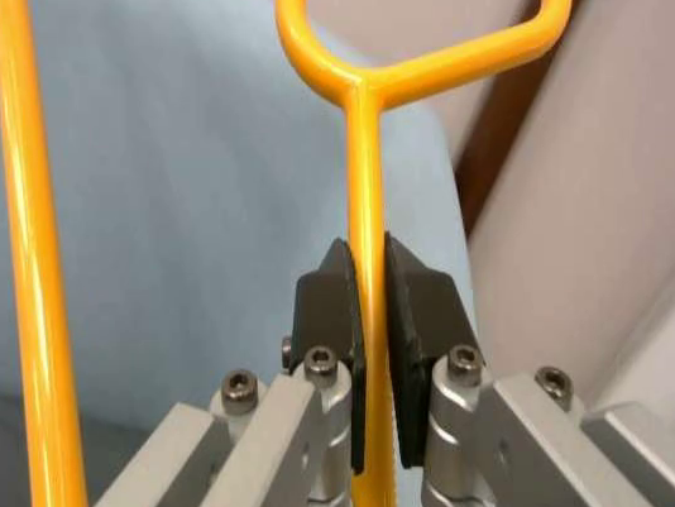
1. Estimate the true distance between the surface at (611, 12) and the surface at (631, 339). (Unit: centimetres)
About 37.1 centimeters
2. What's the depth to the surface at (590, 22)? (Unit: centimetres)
About 46.7 centimeters
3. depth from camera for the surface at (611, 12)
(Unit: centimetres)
About 46.2 centimeters
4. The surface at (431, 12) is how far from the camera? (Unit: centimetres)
About 44.7 centimeters
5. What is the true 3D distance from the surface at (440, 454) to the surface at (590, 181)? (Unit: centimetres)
About 54.7 centimeters
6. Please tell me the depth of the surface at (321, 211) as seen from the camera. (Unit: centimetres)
About 40.5 centimeters
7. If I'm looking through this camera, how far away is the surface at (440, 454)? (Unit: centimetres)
About 8.8 centimeters
